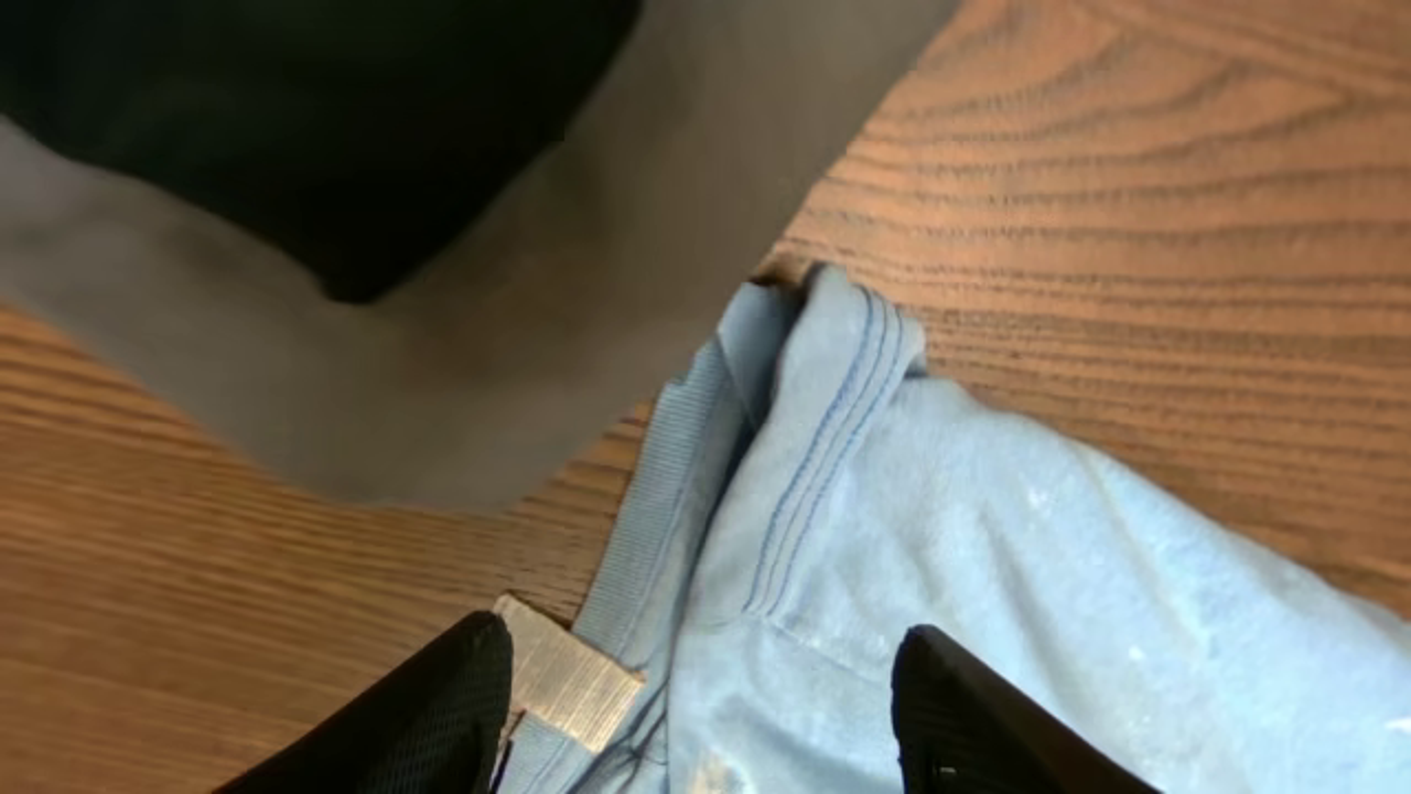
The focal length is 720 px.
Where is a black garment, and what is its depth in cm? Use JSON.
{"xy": [340, 120], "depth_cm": 11.0}
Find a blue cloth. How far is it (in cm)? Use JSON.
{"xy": [854, 508], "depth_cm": 19.4}
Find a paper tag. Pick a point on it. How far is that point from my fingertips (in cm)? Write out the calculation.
Where the fingertips would meet: pixel (700, 652), depth ≈ 9.5 cm
Paper tag: pixel (569, 687), depth ≈ 20.6 cm
Ahead = object depth − fingertip depth = 20.6 − 9.5 = 11.1 cm
Right of the fingertips ≈ -3.9 cm
Down from the fingertips ≈ 4.9 cm
Distance = √(ahead² + right² + down²) = √(11.1² + (-3.9)² + 4.9²) = 12.7 cm
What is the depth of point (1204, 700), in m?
0.195
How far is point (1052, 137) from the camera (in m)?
0.186
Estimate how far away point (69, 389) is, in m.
0.187
